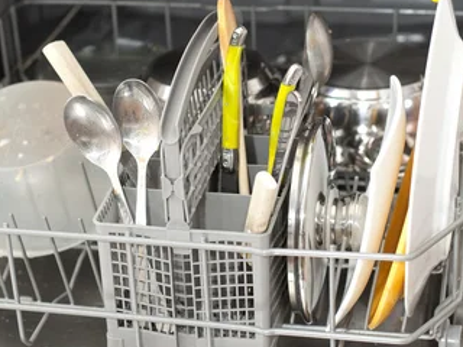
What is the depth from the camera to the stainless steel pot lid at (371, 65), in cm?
125.2
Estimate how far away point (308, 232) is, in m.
0.92
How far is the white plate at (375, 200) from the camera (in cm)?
85.1
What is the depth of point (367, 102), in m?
1.21
